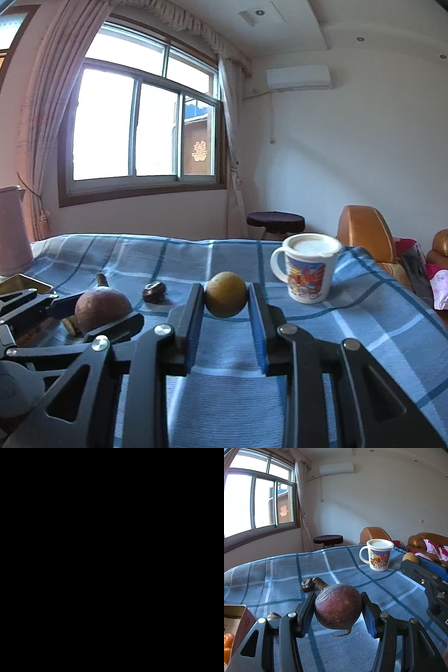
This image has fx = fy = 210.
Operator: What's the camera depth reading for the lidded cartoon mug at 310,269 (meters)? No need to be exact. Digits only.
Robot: 0.3
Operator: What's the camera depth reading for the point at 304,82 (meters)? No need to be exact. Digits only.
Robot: 1.9
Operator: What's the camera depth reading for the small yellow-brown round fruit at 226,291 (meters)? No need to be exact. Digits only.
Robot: 0.1
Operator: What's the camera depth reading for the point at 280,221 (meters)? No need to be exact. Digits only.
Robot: 2.0
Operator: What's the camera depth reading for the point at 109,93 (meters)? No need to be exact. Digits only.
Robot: 1.2
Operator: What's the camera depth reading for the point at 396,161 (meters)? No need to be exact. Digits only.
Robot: 1.6
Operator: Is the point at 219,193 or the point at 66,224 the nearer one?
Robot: point at 66,224
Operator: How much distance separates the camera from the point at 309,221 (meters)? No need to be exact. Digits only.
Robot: 2.4
